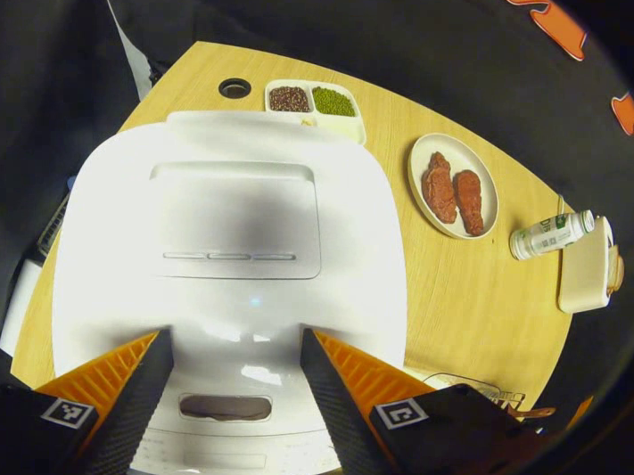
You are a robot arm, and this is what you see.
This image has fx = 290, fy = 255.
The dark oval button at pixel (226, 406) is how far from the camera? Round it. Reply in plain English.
Seen from the camera, the dark oval button at pixel (226, 406) lies at a depth of 5 inches.

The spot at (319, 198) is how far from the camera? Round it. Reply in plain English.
Seen from the camera, the spot at (319, 198) lies at a depth of 8 inches.

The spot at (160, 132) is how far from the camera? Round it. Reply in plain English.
Seen from the camera, the spot at (160, 132) lies at a depth of 7 inches.

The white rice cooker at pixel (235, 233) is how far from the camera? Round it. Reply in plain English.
Seen from the camera, the white rice cooker at pixel (235, 233) lies at a depth of 7 inches.

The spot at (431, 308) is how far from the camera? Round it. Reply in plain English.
Seen from the camera, the spot at (431, 308) lies at a depth of 15 inches.

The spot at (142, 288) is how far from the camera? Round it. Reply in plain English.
Seen from the camera, the spot at (142, 288) lies at a depth of 6 inches.

